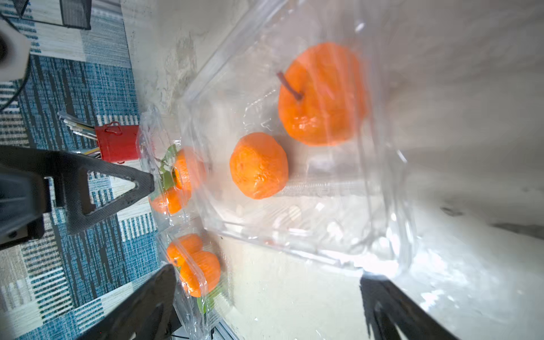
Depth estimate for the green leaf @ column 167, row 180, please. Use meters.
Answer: 0.282 m
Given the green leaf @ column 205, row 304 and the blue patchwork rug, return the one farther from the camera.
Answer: the blue patchwork rug
